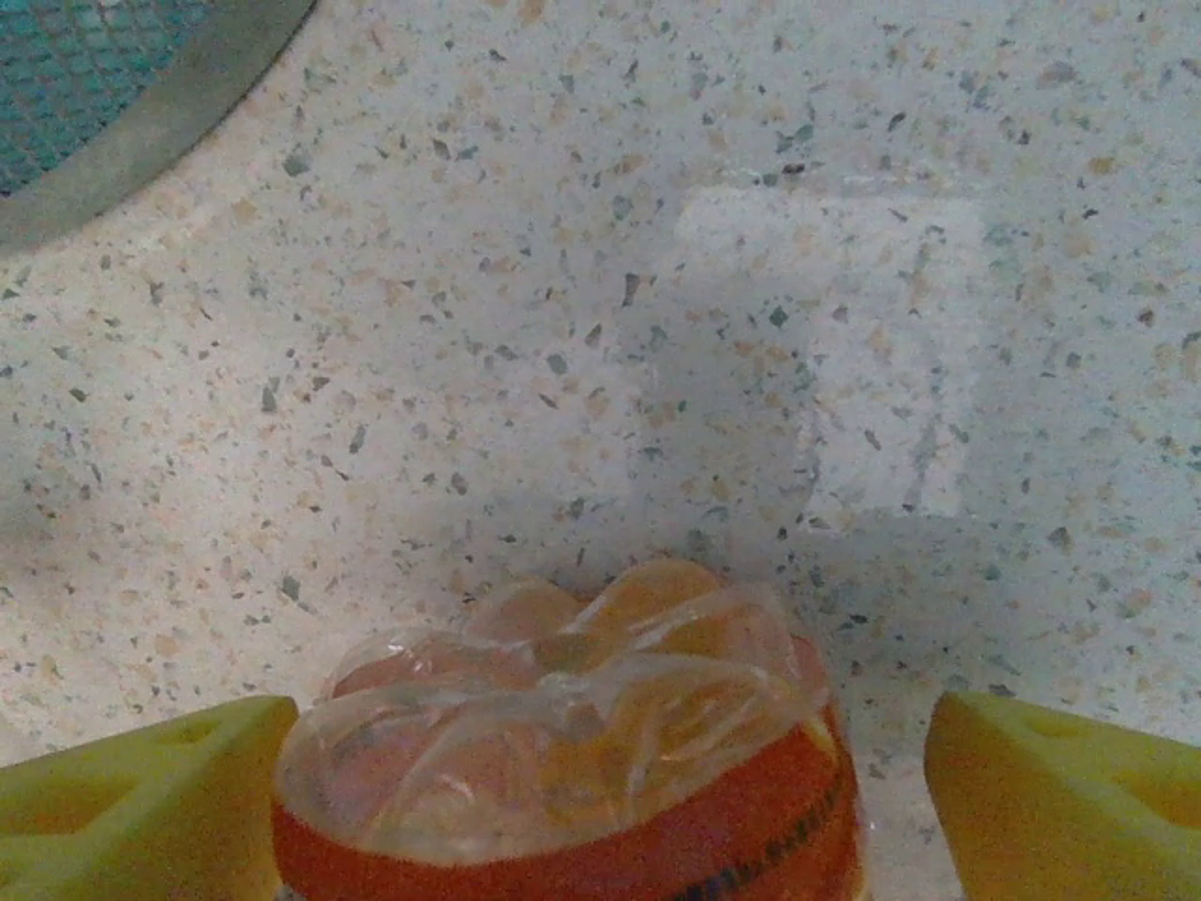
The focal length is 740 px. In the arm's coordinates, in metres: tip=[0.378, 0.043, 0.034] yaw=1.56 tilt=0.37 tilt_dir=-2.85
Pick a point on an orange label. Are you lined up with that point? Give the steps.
Orange label: pixel (738, 821)
Where the gripper would land: (614, 730)
Error right in the image ~ 0.015 m
Error up in the image ~ 0.002 m
Image right, in the arm's axes = (cos(yaw), sin(yaw)) = (cos(1.56), sin(1.56)) = (0.011, 1.000)
Image up, in the arm's axes = (-sin(yaw), cos(yaw)) = (-1.000, 0.011)
Move = error right * image right + error up * image up = 0.015 * (0.011, 1.000) + 0.002 * (-1.000, 0.011) = (-0.002, 0.015) m
Goal = tip + move = (0.378, 0.043) + (-0.002, 0.015) = (0.376, 0.058) m
Length of the move = sqrt((-0.002)**2 + 0.015**2) = 0.015 m
Lined up (within 0.02 m)? 0.015 < 0.02, so yes
